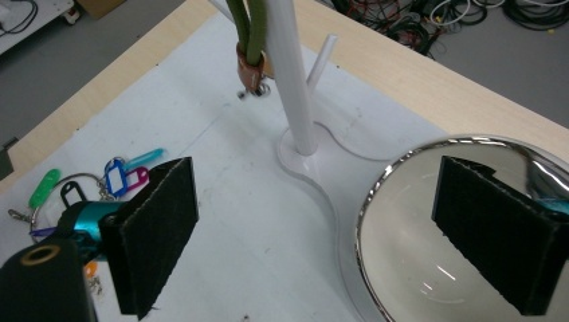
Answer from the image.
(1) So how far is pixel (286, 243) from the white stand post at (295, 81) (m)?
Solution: about 0.147 metres
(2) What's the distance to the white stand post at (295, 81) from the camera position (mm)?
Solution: about 184 millimetres
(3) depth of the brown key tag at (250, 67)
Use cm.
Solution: about 15.7 centimetres
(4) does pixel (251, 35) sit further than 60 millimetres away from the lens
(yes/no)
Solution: yes
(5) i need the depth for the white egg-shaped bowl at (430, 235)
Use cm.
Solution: about 22.8 centimetres
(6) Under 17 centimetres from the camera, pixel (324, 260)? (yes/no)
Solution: no
